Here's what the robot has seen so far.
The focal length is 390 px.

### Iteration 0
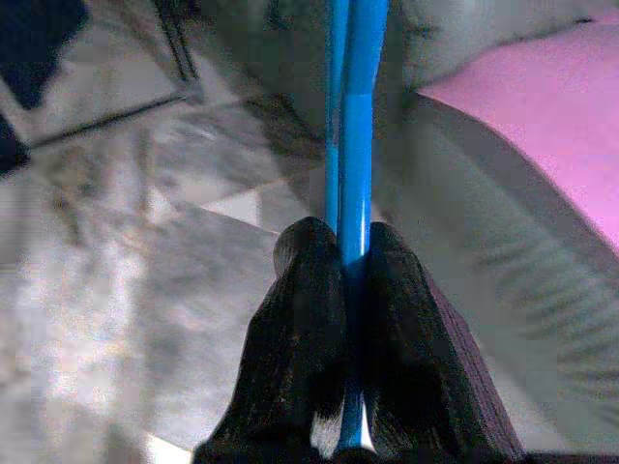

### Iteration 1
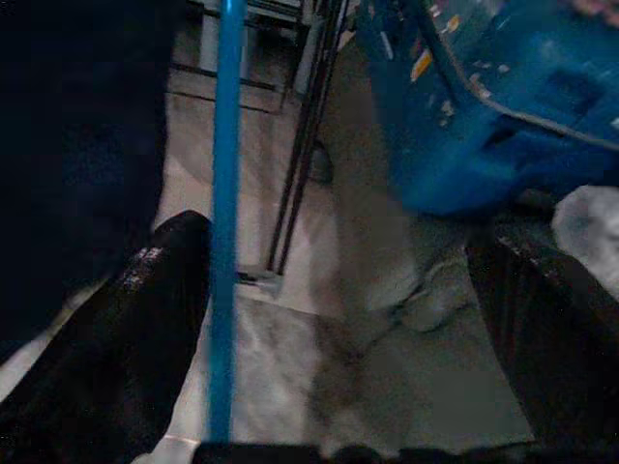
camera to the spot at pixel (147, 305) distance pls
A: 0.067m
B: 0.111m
A
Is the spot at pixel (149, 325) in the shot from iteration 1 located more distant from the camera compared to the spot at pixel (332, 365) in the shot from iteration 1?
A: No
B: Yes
A
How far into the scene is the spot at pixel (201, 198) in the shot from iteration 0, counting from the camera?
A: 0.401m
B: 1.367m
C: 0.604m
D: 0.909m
D
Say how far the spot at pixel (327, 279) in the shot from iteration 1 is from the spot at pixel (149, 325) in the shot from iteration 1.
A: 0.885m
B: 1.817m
A
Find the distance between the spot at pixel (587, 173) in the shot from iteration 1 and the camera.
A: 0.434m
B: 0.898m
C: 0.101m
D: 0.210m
A
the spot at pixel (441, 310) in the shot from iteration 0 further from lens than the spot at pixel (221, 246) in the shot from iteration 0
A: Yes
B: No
B
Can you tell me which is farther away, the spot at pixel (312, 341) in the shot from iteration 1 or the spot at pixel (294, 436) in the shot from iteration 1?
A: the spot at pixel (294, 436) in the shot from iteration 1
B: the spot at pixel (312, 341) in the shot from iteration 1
B
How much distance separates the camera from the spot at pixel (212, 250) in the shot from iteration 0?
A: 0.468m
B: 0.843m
B
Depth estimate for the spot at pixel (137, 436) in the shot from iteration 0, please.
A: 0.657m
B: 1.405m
A
